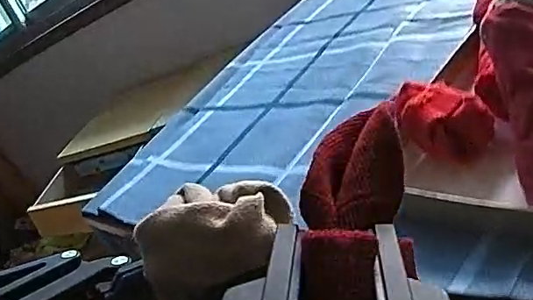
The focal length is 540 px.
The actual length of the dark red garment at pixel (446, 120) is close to 0.071 m.
